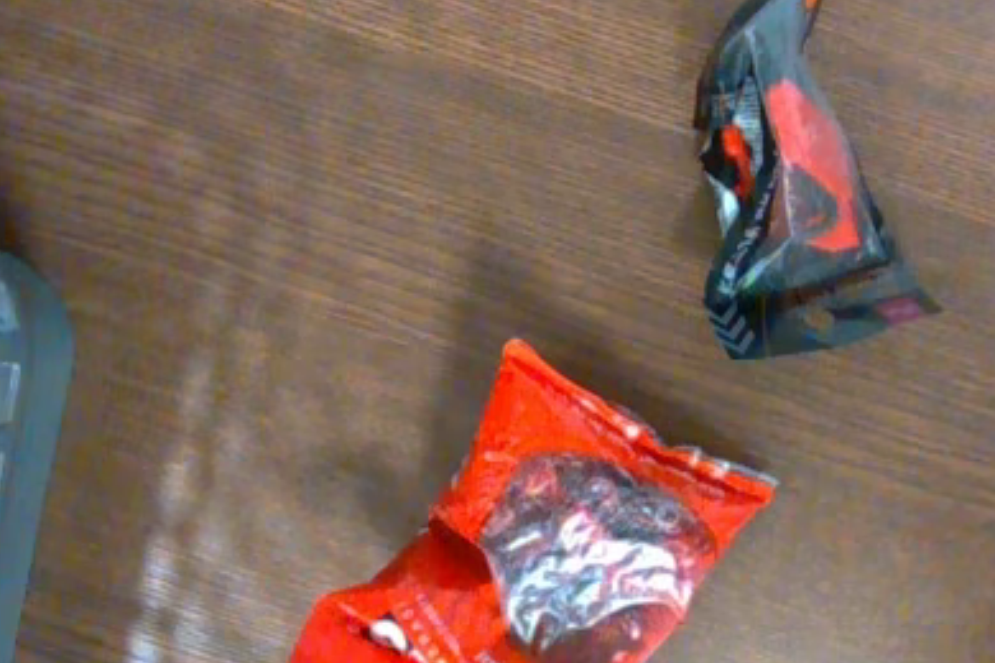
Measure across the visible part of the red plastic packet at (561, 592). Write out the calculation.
Real span ≈ 9.1 cm
Endpoints: (436, 507), (649, 652)
Span in pixels = √((649 - 436)² + (652 - 507)²) = 258 px
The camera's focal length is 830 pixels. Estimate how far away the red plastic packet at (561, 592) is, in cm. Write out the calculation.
Distance from the camera = focal length · real span / span in pixels = 830 · 9.1 / 258 = 29.3 cm
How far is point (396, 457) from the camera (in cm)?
31.7
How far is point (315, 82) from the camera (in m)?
0.307
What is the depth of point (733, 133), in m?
0.275
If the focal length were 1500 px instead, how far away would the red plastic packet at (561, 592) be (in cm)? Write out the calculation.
Distance from the camera = focal length · real span / span in pixels = 1500 · 9.1 / 258 = 52.9 cm
